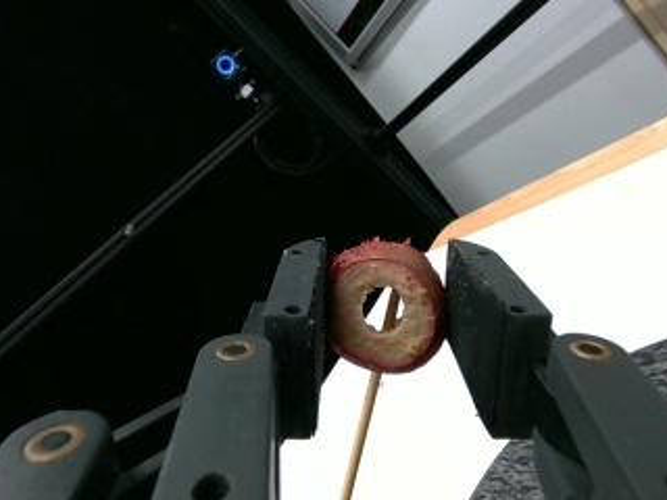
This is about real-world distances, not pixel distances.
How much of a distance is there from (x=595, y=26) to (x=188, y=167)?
3.865ft

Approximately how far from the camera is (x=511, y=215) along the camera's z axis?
0.46m

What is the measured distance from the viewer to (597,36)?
1.18 metres

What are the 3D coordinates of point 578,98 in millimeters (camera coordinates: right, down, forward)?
(723, -446, 1300)

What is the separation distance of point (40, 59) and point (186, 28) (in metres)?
0.42

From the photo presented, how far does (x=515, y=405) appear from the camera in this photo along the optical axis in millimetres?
73

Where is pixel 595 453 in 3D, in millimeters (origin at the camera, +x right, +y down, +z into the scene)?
(30, 23, 51)

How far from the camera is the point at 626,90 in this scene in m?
1.22

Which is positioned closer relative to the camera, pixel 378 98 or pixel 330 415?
pixel 330 415

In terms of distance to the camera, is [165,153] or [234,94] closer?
[165,153]

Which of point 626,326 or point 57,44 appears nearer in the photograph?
point 626,326

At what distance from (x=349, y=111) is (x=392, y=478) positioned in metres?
1.34

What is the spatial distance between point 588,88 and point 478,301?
1463 mm

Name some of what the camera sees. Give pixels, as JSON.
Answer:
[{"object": "red ring-shaped fruit slice", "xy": [386, 307]}]

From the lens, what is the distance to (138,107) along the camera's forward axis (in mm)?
1289

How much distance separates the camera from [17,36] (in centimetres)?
117.0

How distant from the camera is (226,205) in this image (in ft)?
4.41

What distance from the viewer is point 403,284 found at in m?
0.09
